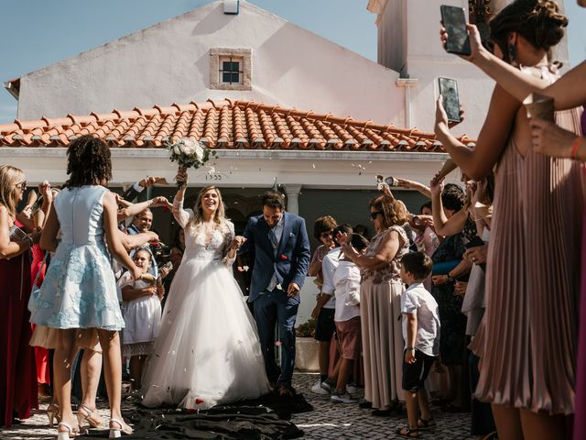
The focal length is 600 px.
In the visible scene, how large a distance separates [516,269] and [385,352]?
3527mm

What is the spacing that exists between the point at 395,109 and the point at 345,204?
21.2 feet

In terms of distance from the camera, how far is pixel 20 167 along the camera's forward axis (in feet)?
36.8

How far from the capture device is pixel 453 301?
556cm

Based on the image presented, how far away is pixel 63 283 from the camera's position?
14.4 ft

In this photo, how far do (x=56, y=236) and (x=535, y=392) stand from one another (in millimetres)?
3764

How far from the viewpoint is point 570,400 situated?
2098 mm

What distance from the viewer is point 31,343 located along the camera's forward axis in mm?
4918

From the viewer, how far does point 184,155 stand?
21.3 feet

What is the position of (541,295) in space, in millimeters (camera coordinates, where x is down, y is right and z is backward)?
(273, 900, -2180)

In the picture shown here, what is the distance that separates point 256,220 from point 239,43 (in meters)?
11.5

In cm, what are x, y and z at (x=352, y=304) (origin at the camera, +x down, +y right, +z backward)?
(95, 67, -677)

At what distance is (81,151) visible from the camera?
4.63m

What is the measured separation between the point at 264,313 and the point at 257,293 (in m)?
0.24

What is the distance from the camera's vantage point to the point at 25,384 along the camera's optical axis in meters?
5.22

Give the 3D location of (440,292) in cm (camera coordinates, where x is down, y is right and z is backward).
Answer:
(69, 139, -568)

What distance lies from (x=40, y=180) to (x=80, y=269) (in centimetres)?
758

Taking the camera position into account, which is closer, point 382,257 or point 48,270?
point 48,270

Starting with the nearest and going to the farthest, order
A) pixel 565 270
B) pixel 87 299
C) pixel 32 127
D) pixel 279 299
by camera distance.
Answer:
pixel 565 270 < pixel 87 299 < pixel 279 299 < pixel 32 127

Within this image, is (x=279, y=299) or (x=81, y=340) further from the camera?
(x=279, y=299)

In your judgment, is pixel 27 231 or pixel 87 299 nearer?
pixel 87 299

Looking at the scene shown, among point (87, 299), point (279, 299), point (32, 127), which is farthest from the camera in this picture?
point (32, 127)

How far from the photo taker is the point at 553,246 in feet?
7.29
